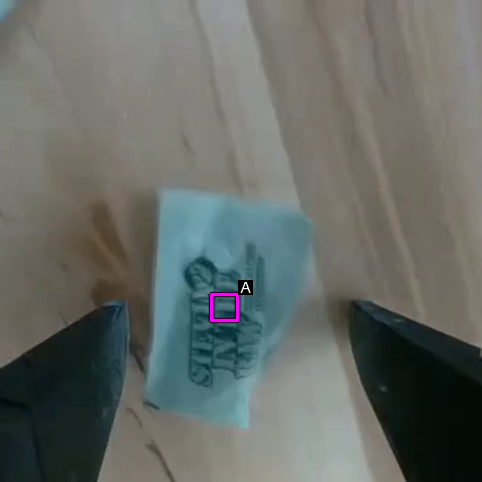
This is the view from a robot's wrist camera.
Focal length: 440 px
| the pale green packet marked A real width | 3 cm |
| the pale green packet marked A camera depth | 10 cm |
